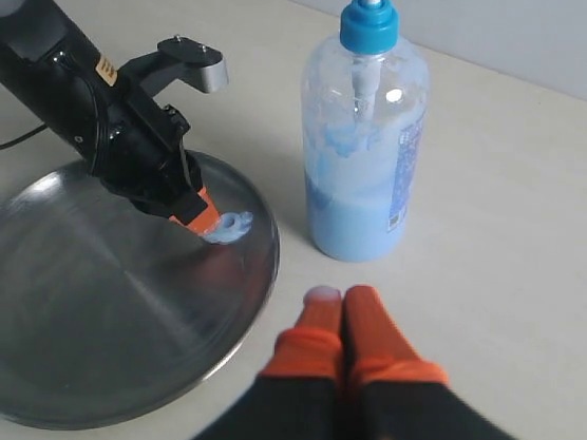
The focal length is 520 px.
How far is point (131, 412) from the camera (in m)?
0.36
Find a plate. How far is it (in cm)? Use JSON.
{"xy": [95, 307], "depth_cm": 42.2}
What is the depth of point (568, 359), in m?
0.40
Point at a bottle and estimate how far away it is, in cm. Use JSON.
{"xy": [364, 139], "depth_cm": 34.7}
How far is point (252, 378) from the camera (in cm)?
38.8
